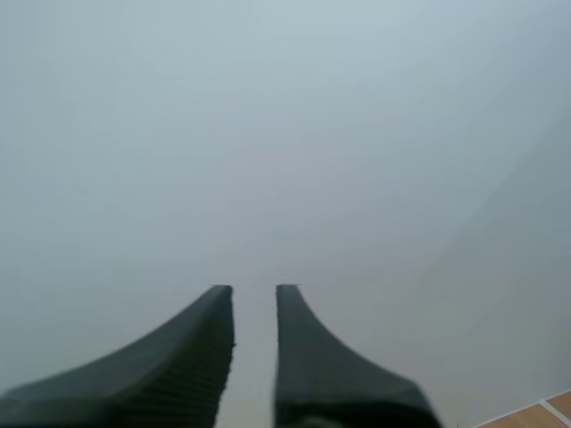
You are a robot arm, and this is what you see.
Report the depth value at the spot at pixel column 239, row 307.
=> Seen from the camera, the spot at pixel column 239, row 307 lies at a depth of 43.8 centimeters.
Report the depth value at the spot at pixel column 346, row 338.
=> Seen from the camera, the spot at pixel column 346, row 338 lies at a depth of 48.1 centimeters.
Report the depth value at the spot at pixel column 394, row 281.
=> Seen from the camera, the spot at pixel column 394, row 281 lies at a depth of 47.8 centimeters.
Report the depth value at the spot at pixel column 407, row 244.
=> Seen from the camera, the spot at pixel column 407, row 244 lies at a depth of 47.1 centimeters.
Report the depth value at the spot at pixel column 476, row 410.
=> Seen from the camera, the spot at pixel column 476, row 410 lies at a depth of 55.8 centimeters.
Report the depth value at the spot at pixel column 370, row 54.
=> Seen from the camera, the spot at pixel column 370, row 54 lies at a depth of 41.3 centimeters.
